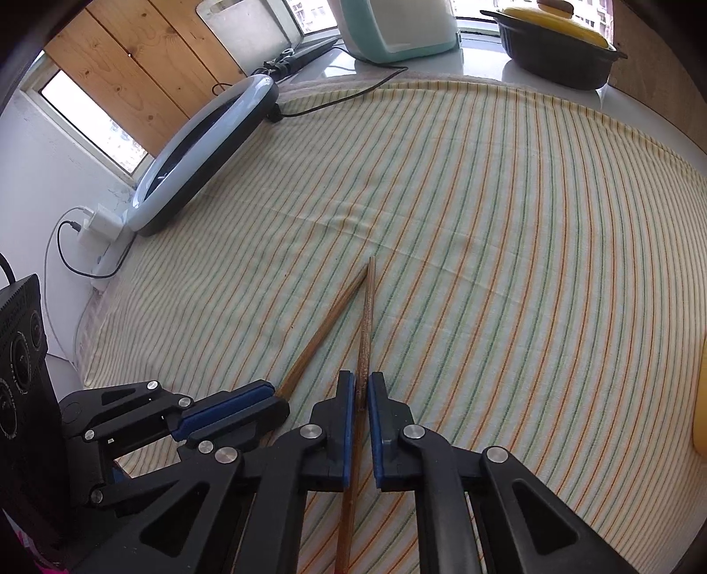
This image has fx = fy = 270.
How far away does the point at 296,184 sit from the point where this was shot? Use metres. 0.188 m
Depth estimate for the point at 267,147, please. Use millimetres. 222 mm
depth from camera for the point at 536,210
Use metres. 0.127 m
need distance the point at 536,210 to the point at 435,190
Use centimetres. 6.4 cm
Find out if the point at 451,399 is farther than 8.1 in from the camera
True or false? False
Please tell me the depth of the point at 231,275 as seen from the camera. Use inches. 7.0 in
